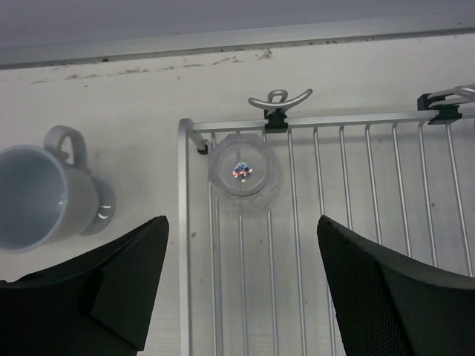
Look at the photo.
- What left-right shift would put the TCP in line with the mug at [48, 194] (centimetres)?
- My estimate is 18.3 centimeters left.
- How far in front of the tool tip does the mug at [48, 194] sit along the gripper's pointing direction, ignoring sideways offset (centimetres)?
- About 8.4 centimeters, forward only.
